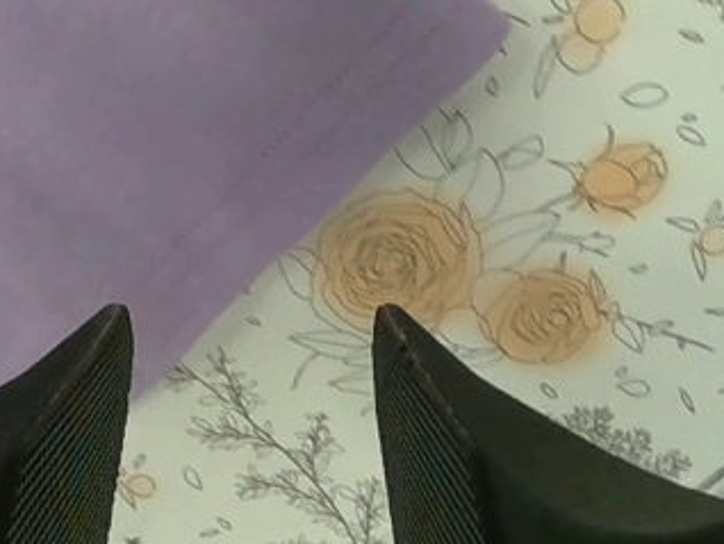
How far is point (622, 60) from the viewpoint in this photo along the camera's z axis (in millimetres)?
199

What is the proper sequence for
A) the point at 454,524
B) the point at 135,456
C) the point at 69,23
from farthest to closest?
1. the point at 135,456
2. the point at 69,23
3. the point at 454,524

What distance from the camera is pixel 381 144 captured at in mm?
202

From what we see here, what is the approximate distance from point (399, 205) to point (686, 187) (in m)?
0.067

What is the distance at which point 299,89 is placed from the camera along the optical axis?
0.636ft

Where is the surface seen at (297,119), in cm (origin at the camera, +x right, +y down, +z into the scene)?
(-1.5, -3.4, 19.7)

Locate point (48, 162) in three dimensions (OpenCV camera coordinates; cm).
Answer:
(-7.1, -2.5, 19.5)

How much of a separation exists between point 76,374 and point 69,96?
101 mm

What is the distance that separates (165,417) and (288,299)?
47 millimetres

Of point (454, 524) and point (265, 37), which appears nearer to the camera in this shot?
point (454, 524)

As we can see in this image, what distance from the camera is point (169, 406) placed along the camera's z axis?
0.754 ft

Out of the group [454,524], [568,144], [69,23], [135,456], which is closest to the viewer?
[454,524]

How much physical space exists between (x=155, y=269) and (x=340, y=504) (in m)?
0.087

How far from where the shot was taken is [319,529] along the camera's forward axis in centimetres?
25.5

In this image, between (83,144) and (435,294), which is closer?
(83,144)

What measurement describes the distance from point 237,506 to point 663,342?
0.392 ft

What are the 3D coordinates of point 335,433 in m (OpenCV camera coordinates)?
(-0.007, 0.042, 0.239)

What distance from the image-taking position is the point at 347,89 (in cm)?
19.5

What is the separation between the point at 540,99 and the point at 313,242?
61mm

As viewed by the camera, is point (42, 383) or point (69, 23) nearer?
point (42, 383)

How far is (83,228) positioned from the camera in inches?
8.00

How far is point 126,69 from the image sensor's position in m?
0.187

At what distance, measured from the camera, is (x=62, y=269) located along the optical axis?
208 millimetres
